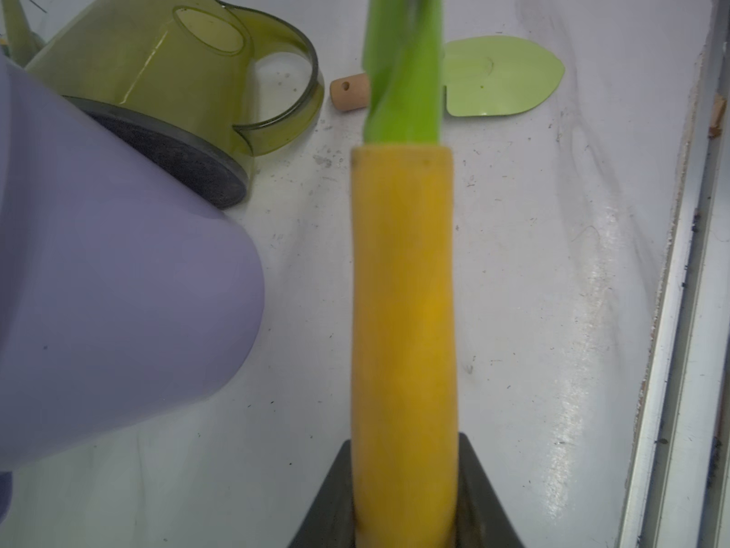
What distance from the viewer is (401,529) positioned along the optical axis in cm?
5.7

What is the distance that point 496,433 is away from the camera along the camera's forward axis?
0.201 metres

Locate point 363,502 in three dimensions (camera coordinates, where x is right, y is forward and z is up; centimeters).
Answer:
(0.0, 6.1, -4.2)

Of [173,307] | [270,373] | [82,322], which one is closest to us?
[82,322]

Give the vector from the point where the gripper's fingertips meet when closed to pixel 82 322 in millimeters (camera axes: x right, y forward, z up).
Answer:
(-117, 34, 34)

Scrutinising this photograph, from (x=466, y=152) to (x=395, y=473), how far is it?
235mm

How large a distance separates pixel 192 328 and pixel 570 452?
9.67 inches

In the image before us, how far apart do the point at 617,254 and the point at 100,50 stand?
1.151 ft

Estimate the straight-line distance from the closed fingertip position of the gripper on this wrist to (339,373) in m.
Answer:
0.143

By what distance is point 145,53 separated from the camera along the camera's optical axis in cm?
20.3

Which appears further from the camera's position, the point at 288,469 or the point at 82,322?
the point at 288,469

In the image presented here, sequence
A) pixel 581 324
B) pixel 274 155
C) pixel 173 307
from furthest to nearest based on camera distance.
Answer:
pixel 274 155 → pixel 581 324 → pixel 173 307

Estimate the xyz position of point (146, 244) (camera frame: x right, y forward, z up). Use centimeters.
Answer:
(-10.1, 15.3, 1.3)

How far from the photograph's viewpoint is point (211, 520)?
0.784ft

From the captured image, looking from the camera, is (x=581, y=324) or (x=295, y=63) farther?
(x=295, y=63)

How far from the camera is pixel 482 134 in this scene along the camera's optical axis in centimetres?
23.8

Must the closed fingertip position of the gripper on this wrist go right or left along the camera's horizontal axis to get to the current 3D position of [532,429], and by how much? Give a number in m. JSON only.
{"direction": "right", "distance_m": 0.104}

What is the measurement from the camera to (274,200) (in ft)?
0.895

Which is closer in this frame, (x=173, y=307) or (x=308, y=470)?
(x=173, y=307)

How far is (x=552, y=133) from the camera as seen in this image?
0.740 feet

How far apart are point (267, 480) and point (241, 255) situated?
6.18 inches

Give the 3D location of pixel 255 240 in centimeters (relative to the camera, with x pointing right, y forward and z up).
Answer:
(-9.2, 27.1, 2.6)

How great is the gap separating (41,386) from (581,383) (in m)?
0.274

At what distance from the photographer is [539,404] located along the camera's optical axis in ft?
0.647

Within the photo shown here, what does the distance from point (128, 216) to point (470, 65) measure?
24.7 cm

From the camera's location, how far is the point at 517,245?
0.218m

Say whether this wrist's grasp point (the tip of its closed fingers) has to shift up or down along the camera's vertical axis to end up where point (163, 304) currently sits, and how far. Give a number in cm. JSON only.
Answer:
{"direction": "up", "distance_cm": 3.7}
